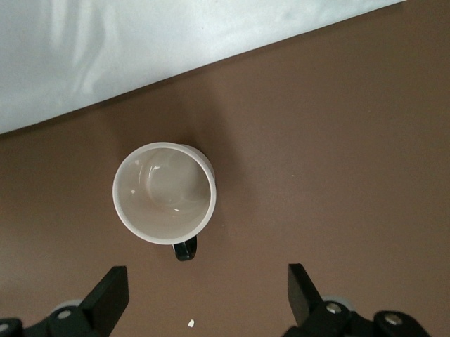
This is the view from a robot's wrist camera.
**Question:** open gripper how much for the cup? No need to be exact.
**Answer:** It's about 10 cm across.

